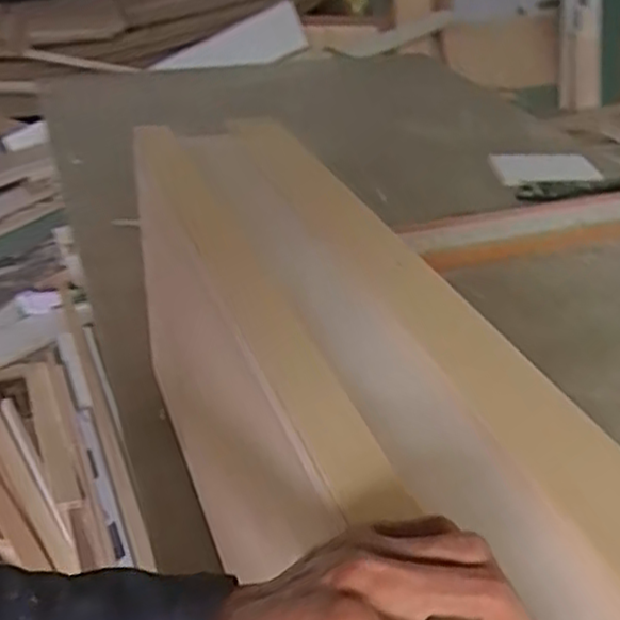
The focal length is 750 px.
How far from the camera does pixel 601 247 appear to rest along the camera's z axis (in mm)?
1266

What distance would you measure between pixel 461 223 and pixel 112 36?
71.96 inches

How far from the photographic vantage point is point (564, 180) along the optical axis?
1.478 metres

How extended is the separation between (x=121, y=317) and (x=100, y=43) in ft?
5.579

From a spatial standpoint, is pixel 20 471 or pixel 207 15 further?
pixel 207 15

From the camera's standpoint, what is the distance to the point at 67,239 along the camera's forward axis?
7.766 feet

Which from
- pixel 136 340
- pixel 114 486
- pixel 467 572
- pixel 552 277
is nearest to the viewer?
pixel 467 572

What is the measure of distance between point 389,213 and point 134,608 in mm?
1176

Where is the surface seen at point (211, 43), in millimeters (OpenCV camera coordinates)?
(-345, -935, 2598)

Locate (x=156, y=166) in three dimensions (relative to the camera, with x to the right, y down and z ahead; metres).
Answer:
(-0.161, -0.150, 0.781)

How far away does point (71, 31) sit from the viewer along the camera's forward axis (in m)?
2.543

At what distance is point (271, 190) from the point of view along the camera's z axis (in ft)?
2.600

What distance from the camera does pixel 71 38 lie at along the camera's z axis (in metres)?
2.606

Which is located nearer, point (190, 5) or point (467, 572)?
point (467, 572)

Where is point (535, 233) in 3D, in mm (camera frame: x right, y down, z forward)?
(393, -133, 1291)

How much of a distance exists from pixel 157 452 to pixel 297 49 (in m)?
2.272

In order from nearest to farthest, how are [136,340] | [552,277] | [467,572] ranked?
[467,572] < [552,277] < [136,340]

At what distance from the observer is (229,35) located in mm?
2639

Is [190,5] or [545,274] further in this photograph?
[190,5]

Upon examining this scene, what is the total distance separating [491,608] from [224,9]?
273.6cm

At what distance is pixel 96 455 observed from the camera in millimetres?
1766

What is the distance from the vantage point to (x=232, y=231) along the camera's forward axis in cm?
80.8

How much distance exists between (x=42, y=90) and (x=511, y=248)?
1921 mm
